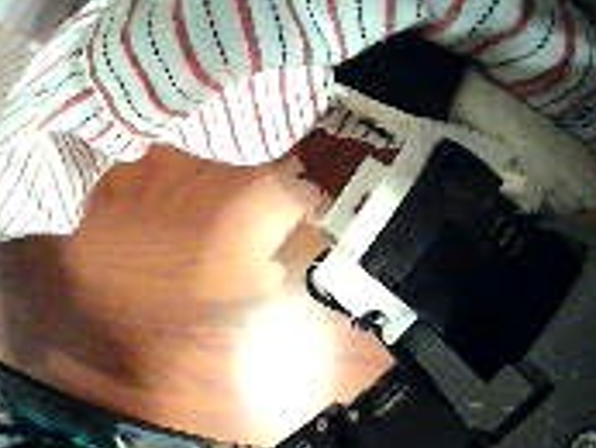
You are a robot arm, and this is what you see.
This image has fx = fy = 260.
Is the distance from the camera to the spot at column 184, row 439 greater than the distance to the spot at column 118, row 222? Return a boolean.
True
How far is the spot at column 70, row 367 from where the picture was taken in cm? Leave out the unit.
16
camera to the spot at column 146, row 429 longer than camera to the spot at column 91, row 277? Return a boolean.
True
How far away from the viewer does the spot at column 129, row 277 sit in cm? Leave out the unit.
14
